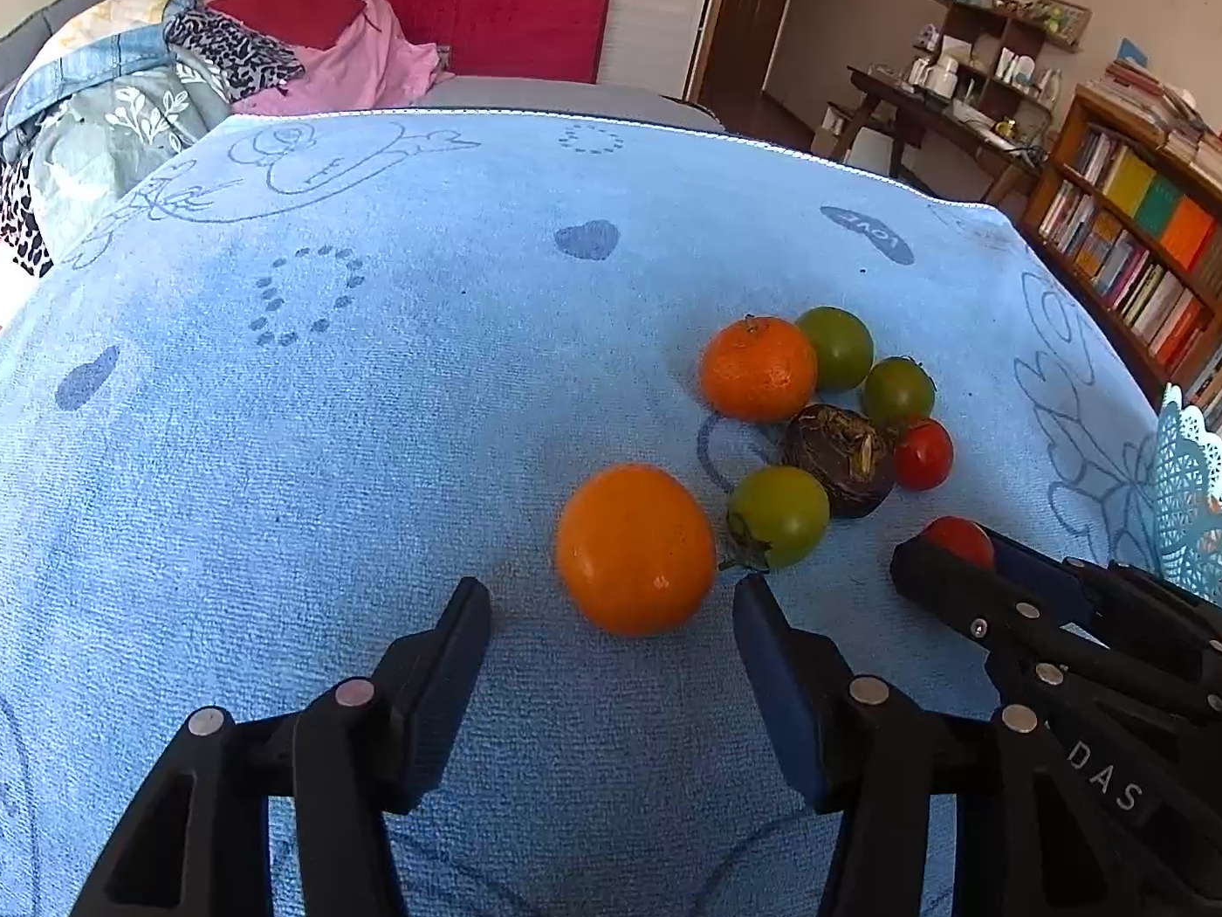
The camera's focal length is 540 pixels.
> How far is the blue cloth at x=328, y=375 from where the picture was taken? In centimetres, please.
16.3cm
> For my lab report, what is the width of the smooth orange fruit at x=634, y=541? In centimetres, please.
3.6cm
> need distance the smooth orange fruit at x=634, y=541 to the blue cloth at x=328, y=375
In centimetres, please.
12.0cm
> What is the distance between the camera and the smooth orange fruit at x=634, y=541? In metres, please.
0.116m
